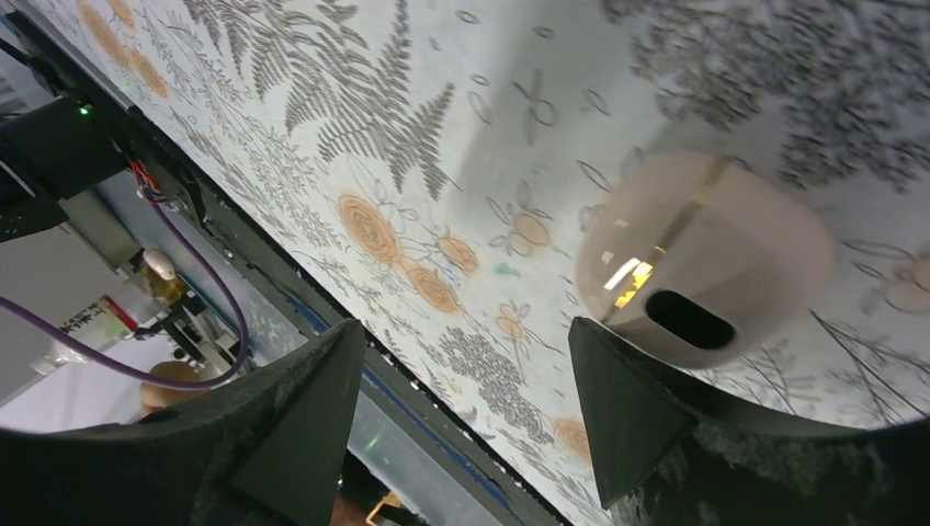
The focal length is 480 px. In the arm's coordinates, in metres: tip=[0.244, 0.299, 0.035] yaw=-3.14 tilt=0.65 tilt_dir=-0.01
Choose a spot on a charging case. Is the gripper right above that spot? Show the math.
Charging case: at (705, 258)
Spot straight below the gripper: (522, 265)
Offset right in the image ≈ 0.051 m
Offset up in the image ≈ 0.058 m
Image right, in the arm's axes = (cos(yaw), sin(yaw)) = (cos(-3.14), sin(-3.14)) = (-1.000, -0.002)
Image up, in the arm's axes = (-sin(yaw), cos(yaw)) = (0.002, -1.000)
Move = offset right × image right + offset up × image up = 0.051 × (-1.000, -0.002) + 0.058 × (0.002, -1.000) = (-0.051, -0.058) m
New position = tip + move = (0.244, 0.299) + (-0.051, -0.058) = (0.193, 0.241) m
Length of the move = √((-0.051)² + (-0.058)²) = 0.077 m
Lined up (within 0.02 m)? 0.077 ≥ 0.02, so no
